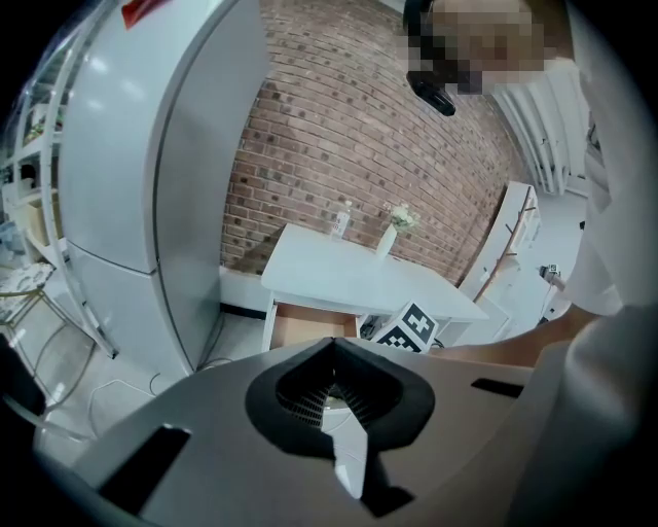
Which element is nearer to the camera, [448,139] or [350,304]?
[350,304]

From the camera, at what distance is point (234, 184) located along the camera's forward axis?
2.292 ft

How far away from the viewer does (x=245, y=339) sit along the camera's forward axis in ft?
2.862

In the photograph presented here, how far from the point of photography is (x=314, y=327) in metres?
0.546

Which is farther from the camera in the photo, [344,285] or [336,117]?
[336,117]

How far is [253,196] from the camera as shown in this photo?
2.446 ft

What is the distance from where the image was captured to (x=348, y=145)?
2.334 feet

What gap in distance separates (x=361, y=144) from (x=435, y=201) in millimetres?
646

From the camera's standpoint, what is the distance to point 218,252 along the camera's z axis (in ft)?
2.488

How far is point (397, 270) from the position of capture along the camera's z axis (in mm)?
810

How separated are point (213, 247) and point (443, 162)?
1485 millimetres

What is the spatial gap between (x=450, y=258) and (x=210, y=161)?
5.727 feet

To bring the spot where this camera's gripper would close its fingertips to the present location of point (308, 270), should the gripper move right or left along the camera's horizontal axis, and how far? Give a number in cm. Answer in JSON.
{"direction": "left", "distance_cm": 6.9}

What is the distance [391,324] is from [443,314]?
0.541 metres

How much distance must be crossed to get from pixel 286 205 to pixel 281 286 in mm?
596

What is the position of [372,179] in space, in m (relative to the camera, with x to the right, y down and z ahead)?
(0.248, -0.467, 0.815)

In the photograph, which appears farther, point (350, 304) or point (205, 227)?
point (205, 227)

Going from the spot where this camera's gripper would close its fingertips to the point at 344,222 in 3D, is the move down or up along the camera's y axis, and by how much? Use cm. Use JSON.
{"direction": "up", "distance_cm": 25.0}

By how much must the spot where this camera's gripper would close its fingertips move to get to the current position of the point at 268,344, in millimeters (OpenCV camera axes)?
(-170, 170, 266)

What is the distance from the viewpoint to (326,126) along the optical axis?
2.127 ft

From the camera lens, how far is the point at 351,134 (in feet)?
2.246

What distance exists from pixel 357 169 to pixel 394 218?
338mm

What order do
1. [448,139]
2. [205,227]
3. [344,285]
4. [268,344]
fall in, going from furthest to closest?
[448,139] → [205,227] → [344,285] → [268,344]

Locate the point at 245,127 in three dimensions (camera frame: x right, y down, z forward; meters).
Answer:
(-0.418, -0.669, 0.577)

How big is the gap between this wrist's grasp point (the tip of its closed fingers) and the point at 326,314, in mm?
446

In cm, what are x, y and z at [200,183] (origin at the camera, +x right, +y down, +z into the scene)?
(-43.2, -26.2, 40.6)

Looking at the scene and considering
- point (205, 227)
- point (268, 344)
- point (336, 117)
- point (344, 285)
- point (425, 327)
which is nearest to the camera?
point (425, 327)
